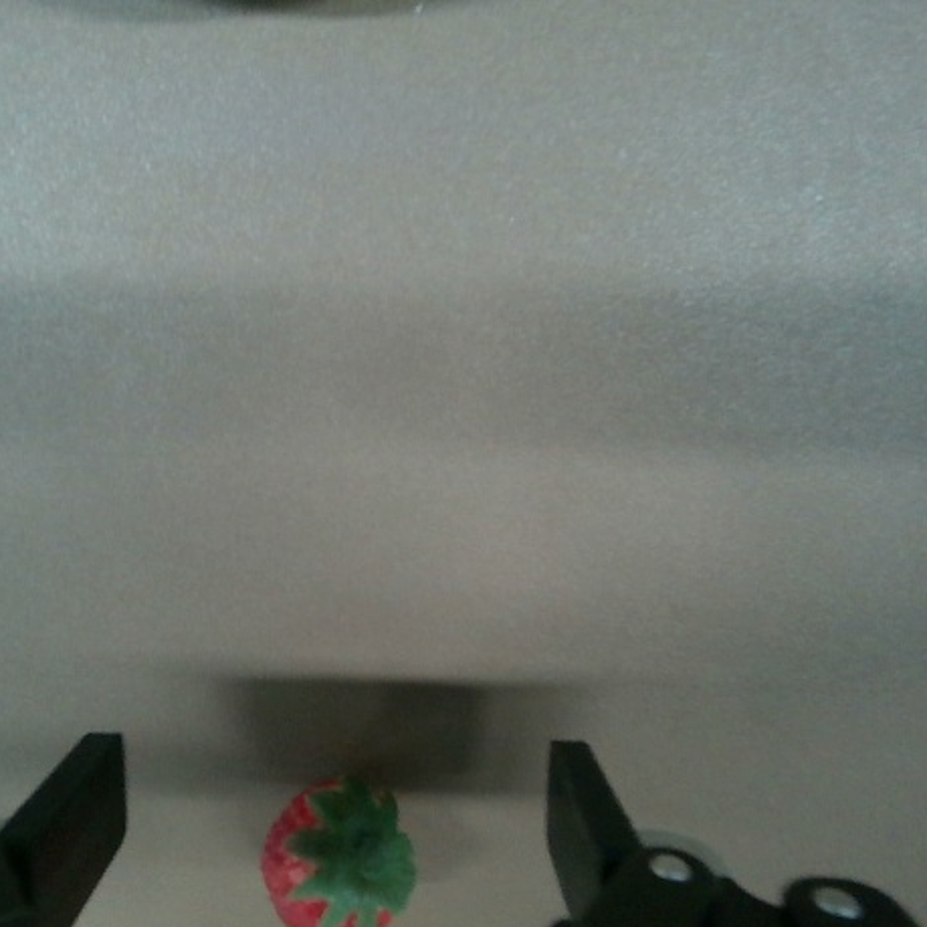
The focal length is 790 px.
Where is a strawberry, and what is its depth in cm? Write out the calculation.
Position in the image: (338, 865)
Opposite edges: (268, 887), (408, 840)
Size in the image = sqrt((408 - 268)**2 + (887 - 840)**2) = 148 px
Actual size ~ 3.0 cm
Distance from the camera = focal length * actual size / size in the image = 790 * 3.0 / 148 = 16.0 cm
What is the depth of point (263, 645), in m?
0.17
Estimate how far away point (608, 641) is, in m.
0.16
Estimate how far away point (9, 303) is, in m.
0.15
